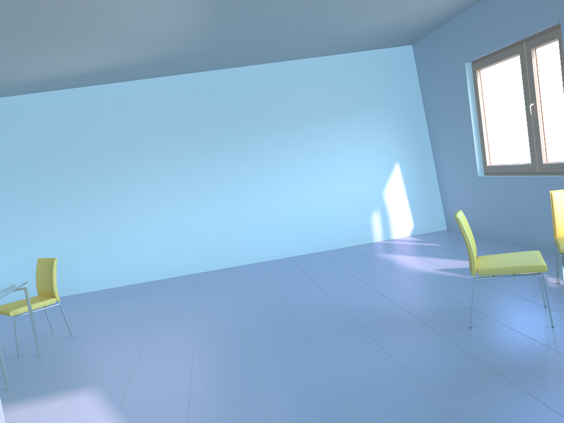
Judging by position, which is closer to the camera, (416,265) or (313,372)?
(313,372)

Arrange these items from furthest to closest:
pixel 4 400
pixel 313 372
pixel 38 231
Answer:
pixel 38 231 → pixel 4 400 → pixel 313 372

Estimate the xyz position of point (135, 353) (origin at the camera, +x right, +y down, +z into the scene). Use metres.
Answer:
(-1.07, 1.04, 3.57)

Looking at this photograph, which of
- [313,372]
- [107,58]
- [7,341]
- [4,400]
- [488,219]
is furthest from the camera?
[488,219]

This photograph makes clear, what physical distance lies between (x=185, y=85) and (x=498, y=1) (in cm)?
363

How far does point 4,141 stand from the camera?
585cm

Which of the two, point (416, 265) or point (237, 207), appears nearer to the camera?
point (416, 265)

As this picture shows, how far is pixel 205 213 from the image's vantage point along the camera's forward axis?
6.15 m

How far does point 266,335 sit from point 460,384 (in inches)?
58.7

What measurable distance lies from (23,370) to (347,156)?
434 centimetres

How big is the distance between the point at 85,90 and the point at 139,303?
277cm

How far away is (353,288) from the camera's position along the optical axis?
14.3 feet

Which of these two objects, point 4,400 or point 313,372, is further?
point 4,400

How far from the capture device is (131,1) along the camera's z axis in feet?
11.5

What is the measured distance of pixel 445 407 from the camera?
2.20 meters

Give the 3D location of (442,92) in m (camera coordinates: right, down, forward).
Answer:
(1.97, -1.46, 6.00)

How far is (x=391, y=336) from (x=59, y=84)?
186 inches

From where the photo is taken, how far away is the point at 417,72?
656 centimetres

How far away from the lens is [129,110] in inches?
238

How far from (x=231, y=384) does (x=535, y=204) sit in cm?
343

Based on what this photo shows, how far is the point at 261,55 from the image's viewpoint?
19.1 ft

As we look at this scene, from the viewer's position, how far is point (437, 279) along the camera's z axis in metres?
4.24

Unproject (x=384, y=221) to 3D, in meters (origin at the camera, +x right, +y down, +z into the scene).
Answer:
(1.34, 0.13, 6.39)
